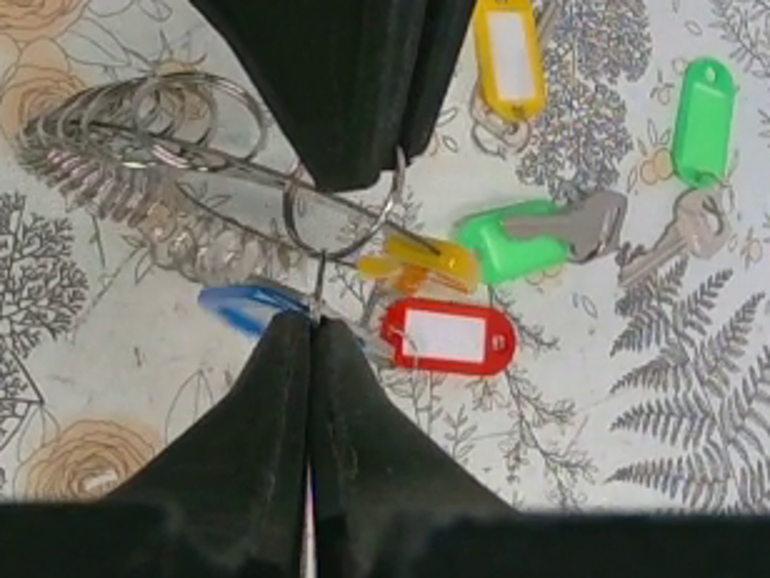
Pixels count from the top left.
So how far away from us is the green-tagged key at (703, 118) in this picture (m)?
0.351 metres
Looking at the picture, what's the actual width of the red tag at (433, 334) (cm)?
2.3 centimetres
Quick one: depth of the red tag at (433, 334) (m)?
0.307 metres
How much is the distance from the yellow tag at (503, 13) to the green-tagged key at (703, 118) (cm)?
8.9 centimetres
